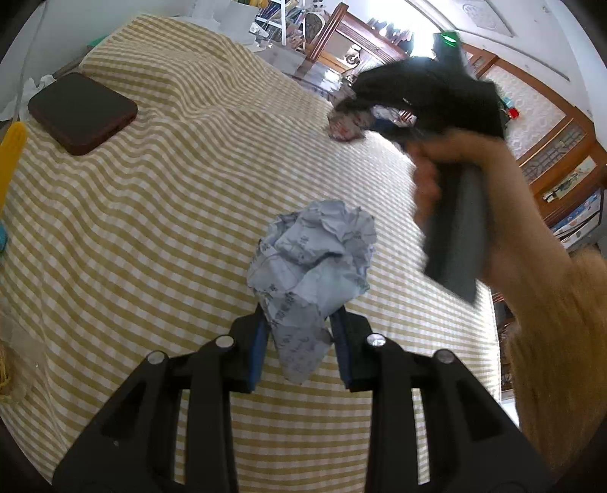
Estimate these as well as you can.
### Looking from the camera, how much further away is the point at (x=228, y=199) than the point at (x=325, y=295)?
78 millimeters behind.

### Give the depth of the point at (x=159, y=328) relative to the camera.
It's 105 millimeters away.

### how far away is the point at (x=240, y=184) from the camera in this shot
It's 183 millimeters away.

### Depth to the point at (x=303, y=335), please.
Looks like 91 millimeters.

